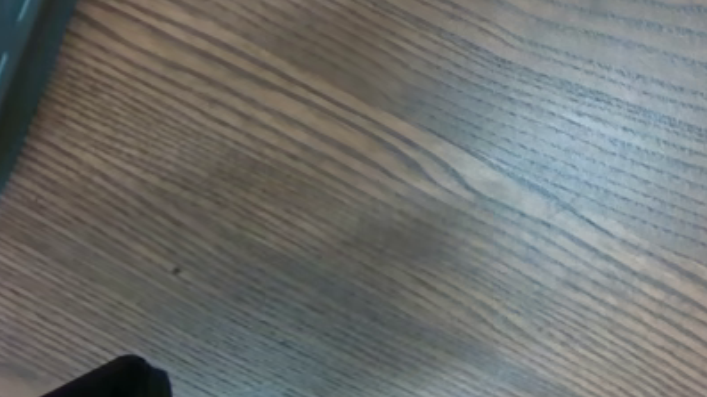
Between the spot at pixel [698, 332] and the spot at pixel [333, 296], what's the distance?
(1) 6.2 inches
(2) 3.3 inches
(1)
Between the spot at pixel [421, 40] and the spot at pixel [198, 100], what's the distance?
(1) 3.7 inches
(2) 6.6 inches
(1)
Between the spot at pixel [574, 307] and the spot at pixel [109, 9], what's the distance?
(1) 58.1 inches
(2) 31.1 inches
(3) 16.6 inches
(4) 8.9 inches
(4)
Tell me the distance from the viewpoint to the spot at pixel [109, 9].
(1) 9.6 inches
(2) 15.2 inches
(1)
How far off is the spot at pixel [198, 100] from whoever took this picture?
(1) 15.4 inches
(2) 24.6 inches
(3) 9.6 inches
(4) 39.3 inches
(3)
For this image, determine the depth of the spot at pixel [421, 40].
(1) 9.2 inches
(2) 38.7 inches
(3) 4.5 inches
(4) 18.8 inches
(1)
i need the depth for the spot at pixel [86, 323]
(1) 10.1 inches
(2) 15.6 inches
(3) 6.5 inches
(1)
